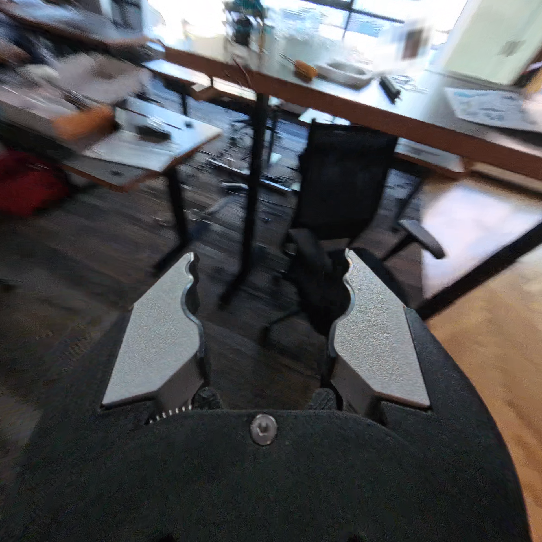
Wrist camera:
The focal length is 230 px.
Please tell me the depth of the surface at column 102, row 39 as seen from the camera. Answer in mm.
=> Roughly 1944 mm from the viewpoint.
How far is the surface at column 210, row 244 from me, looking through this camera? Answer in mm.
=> Close to 1704 mm.
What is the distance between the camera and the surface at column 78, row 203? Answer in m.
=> The camera is 1.759 m from the surface at column 78, row 203.
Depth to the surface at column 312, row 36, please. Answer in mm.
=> That's 741 mm.
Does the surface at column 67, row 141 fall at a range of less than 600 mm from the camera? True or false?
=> False.
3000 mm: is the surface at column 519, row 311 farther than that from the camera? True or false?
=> False.
